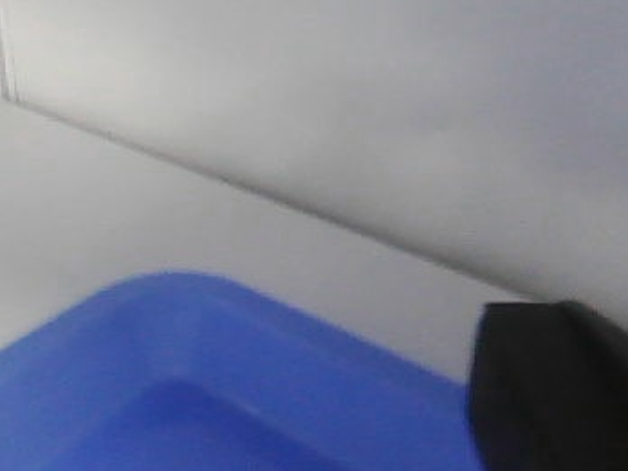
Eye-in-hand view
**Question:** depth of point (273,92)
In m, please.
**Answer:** 0.456 m

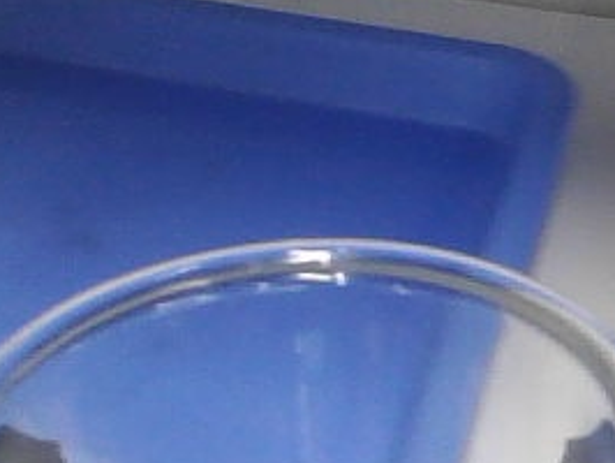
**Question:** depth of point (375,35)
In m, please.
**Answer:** 0.477 m

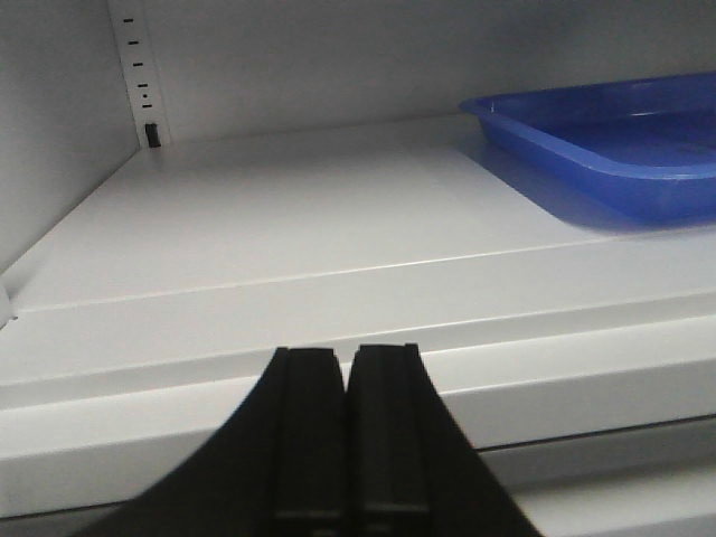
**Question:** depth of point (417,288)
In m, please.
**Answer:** 0.230 m

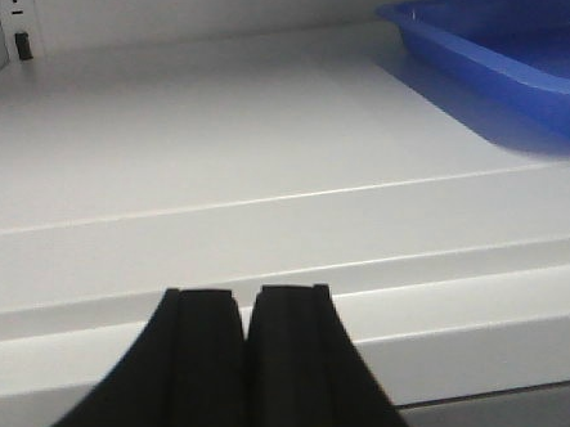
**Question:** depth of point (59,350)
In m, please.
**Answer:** 0.186 m

